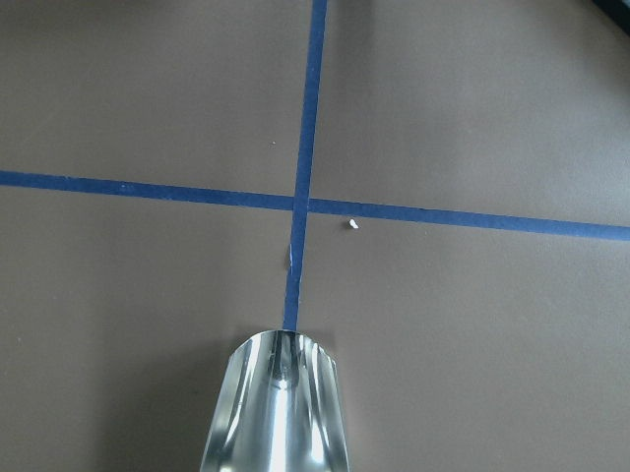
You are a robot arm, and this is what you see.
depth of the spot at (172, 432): 13 inches
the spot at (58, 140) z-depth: 12 inches
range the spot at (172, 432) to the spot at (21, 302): 5 inches
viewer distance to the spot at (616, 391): 13 inches
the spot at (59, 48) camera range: 12 inches
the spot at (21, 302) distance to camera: 12 inches
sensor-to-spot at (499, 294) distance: 13 inches
